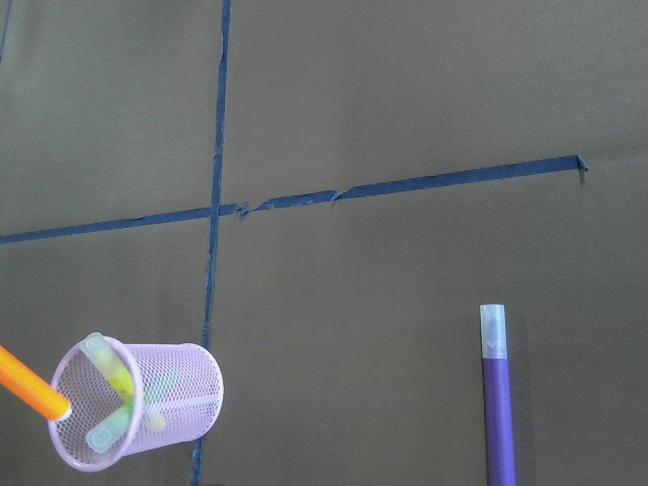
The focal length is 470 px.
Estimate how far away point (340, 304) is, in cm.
36.9
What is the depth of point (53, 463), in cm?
46.1
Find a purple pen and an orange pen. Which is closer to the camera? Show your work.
Purple pen: at (500, 451), depth: about 29.3 cm
Orange pen: at (48, 397), depth: about 26.3 cm
Compare the depths: 26.3 < 29.3
Closer: orange pen
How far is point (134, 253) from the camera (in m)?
0.475
